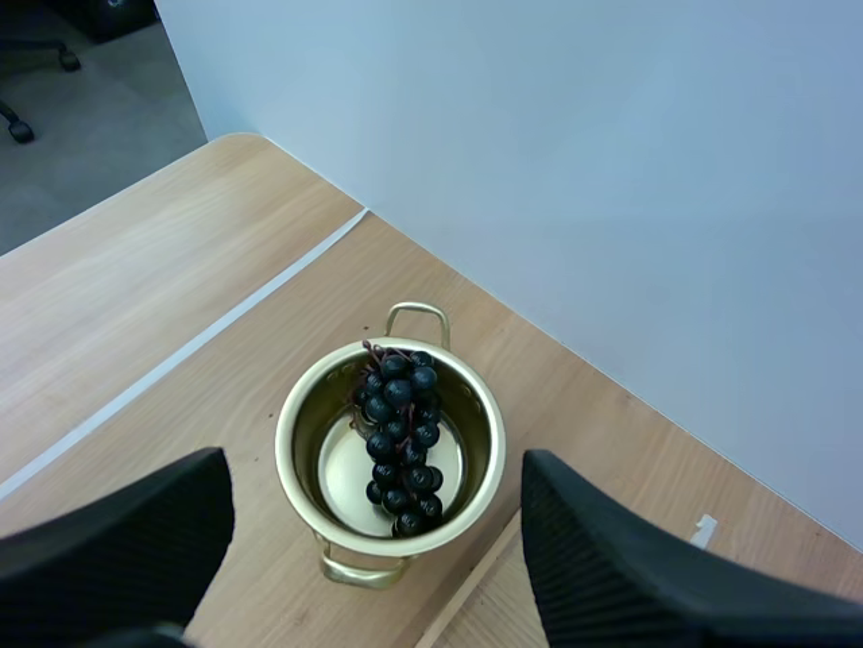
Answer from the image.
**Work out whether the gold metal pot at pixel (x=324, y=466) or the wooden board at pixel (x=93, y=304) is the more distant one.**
the wooden board

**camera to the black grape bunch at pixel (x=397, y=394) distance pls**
38.8 cm

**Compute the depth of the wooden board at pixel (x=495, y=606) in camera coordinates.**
38.1 cm

